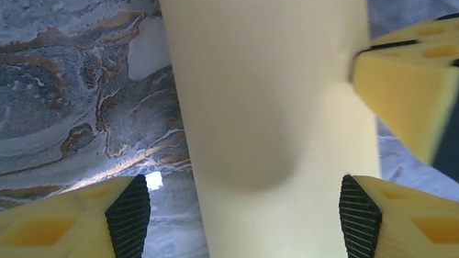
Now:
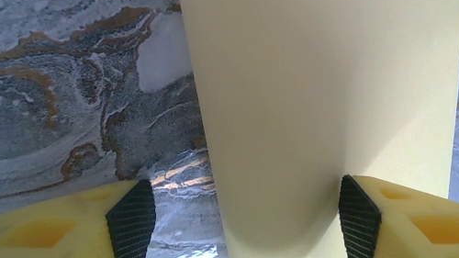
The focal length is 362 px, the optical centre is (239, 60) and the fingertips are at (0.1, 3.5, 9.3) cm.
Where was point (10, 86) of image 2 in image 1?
[26, 72]
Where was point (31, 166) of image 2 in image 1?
[36, 144]
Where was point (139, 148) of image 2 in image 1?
[125, 128]
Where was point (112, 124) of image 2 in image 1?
[105, 107]
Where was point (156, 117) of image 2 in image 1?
[140, 102]
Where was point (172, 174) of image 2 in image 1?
[151, 152]
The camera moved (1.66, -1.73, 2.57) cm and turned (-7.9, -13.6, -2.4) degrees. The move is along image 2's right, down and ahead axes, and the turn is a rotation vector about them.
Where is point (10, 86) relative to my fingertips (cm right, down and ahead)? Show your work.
In image 1: (26, 72)
Lens distortion: small
Without the rotation = (26, 72) rotated by (7.9, 13.6, 2.4) degrees = (129, 17)
Shift in x = 129 - 10 = 119 px
Pixels from centre = 129 - 239 = -110 px
Depth = (focal length * move right - pixels from centre * move ahead) / shift = (362 * 1.66 - (-110) * 2.57) / 119 = (600.92 - (-282.7)) / 119 = 883.62 / 119 = 7.4 cm
Right of the camera = (x - centre x) * depth / focal length = (10 - 239) * 7.4 / 362 = -4.7 cm
Down from the camera = (y - centre y) * depth / focal length = (86 - 60) * 7.4 / 362 = 0.5 cm
Offset = (right, down, depth) - fingertips = (-4.7, 0.5, 7.4) - (0.1, 3.5, 9.3) = (-4.8, -3.0, -1.9) cm
If I closed now, would that point be between the fingertips? no
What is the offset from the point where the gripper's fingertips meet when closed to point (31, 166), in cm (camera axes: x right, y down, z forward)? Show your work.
In image 1: (36, 144)
Lens distortion: small
Without the rotation = (36, 144) rotated by (7.9, 13.6, 2.4) degrees = (138, 81)
Shift in x = 138 - 31 = 107 px
Pixels from centre = 138 - 239 = -101 px
Depth = (focal length * move right - pixels from centre * move ahead) / shift = (362 * 1.66 - (-101) * 2.57) / 107 = (600.92 - (-259.57)) / 107 = 860.49 / 107 = 8.0 cm
Right of the camera = (x - centre x) * depth / focal length = (31 - 239) * 8.0 / 362 = -4.6 cm
Down from the camera = (y - centre y) * depth / focal length = (166 - 60) * 8.0 / 362 = 2.3 cm
Offset = (right, down, depth) - fingertips = (-4.6, 2.3, 8.0) - (0.1, 3.5, 9.3) = (-4.7, -1.2, -1.3) cm
If I closed now, would that point be between the fingertips? maybe
